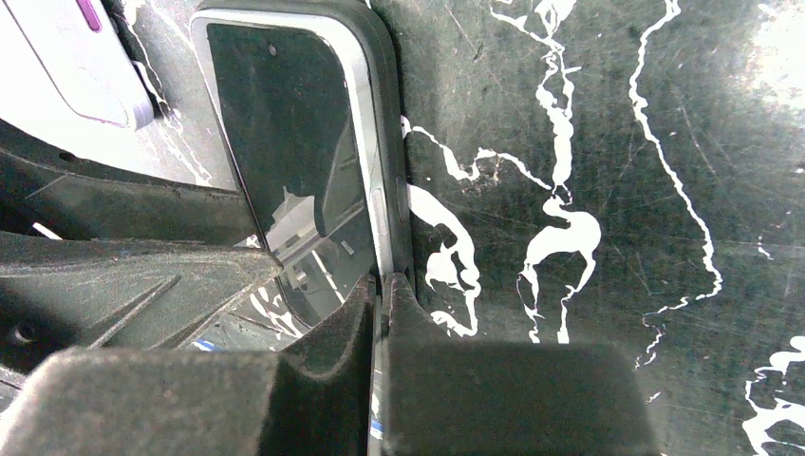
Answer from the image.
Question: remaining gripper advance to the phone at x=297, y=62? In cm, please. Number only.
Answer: 2.3

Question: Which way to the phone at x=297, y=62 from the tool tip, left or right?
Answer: left

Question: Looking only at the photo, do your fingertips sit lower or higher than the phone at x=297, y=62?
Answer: lower

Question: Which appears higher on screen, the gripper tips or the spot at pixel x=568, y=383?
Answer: the gripper tips

